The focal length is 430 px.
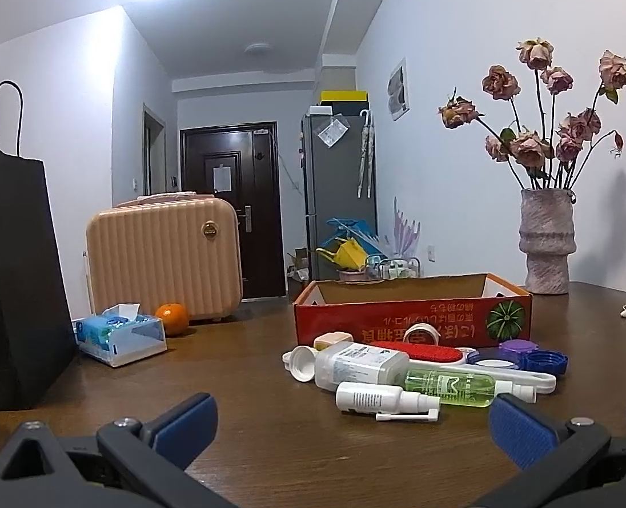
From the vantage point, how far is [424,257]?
2.30 metres

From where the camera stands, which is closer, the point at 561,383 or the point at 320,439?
the point at 320,439

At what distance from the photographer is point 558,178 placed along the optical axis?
79.1 centimetres

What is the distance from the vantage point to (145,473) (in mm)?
69

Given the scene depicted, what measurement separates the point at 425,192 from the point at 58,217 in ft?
8.08

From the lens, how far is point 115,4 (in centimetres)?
258.7

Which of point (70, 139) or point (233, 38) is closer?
point (70, 139)

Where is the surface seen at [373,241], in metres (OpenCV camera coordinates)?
(0.403, -0.088, 2.853)

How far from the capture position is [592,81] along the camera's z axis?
0.85 metres

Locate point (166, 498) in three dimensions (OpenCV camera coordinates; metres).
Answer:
(-0.027, 0.042, 0.062)

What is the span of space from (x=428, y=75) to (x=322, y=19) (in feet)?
6.01

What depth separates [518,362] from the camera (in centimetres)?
44.7

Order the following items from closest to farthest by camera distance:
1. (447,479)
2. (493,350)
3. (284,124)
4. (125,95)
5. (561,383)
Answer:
1. (447,479)
2. (561,383)
3. (493,350)
4. (125,95)
5. (284,124)

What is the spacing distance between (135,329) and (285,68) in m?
4.53

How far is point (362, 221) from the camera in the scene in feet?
10.92

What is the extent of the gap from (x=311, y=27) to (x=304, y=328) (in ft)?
12.06

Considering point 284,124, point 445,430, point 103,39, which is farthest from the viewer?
point 284,124

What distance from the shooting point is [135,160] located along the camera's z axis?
129.93 inches

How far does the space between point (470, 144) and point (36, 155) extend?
2.87 m

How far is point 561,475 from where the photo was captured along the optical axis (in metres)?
0.06

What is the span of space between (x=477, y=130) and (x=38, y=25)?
3.31m

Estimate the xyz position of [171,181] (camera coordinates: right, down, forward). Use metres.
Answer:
(-1.591, -0.831, 4.572)
